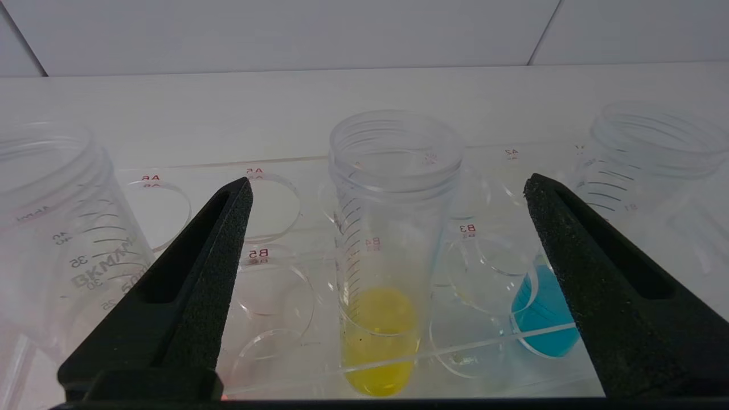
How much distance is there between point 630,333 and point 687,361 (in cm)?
1.1

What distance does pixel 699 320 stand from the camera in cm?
7.0

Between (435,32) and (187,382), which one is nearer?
(187,382)

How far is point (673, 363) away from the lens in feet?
0.208

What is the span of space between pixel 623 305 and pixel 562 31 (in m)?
0.407

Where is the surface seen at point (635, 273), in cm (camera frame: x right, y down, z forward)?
(6.3, 1.6, 8.4)

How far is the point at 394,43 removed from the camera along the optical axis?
1.226 ft

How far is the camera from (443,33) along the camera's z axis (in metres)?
0.374

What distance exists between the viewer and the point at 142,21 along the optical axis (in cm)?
32.5

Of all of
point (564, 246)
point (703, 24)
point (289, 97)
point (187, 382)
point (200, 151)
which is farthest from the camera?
point (703, 24)

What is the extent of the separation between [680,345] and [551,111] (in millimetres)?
345

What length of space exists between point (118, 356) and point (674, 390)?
0.097 metres

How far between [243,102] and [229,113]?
0.018 metres

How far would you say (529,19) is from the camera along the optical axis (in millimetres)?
375

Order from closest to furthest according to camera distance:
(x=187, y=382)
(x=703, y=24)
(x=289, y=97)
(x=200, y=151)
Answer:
1. (x=187, y=382)
2. (x=200, y=151)
3. (x=289, y=97)
4. (x=703, y=24)

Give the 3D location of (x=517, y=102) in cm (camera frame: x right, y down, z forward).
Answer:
(15.8, -10.0, 36.7)

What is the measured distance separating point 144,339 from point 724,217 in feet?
1.160

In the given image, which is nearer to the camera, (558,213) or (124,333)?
(124,333)

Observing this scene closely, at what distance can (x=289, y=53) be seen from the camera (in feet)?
1.204

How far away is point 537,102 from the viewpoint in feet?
1.213

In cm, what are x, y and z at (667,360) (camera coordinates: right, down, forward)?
(5.4, 2.8, 6.5)

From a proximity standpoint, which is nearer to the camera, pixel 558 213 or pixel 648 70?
pixel 558 213

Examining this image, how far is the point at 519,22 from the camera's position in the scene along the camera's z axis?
377 mm
